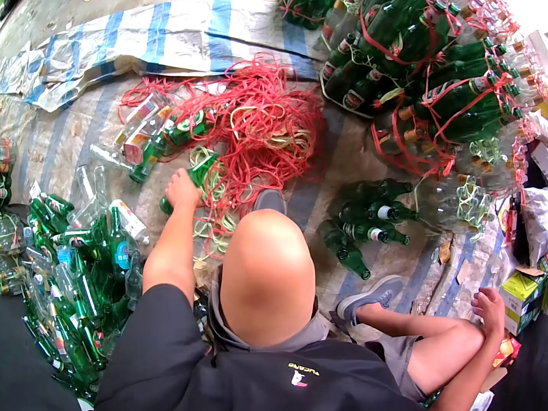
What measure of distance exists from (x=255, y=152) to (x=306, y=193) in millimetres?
215

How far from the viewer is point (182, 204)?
0.582 metres

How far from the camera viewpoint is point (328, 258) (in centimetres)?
80.4

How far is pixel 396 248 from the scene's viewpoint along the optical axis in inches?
31.76

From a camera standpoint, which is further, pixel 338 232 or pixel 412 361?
pixel 338 232

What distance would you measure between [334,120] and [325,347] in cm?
67.3

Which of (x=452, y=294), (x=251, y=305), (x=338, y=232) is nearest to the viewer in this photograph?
(x=251, y=305)

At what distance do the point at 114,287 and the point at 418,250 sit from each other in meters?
1.181

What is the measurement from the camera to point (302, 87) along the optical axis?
74.9 centimetres

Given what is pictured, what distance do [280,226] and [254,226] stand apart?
29 mm

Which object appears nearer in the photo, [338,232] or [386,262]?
[338,232]

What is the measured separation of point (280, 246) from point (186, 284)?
8.49 inches

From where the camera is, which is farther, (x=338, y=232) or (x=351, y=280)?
(x=351, y=280)

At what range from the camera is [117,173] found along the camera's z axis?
749 millimetres

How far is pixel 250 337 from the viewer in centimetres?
28.8

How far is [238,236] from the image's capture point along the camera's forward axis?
0.280m

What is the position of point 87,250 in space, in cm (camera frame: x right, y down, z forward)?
(-72.3, 17.6, 70.1)

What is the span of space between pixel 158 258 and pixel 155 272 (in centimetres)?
3.3

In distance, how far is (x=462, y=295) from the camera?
2.607 ft

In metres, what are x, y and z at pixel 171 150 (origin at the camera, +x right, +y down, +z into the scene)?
(-0.354, -0.189, 0.755)

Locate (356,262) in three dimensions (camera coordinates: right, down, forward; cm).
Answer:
(22.7, 15.7, 61.1)

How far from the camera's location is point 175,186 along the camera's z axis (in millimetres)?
632

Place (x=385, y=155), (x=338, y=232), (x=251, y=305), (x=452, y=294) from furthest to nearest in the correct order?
(x=452, y=294) > (x=385, y=155) > (x=338, y=232) > (x=251, y=305)
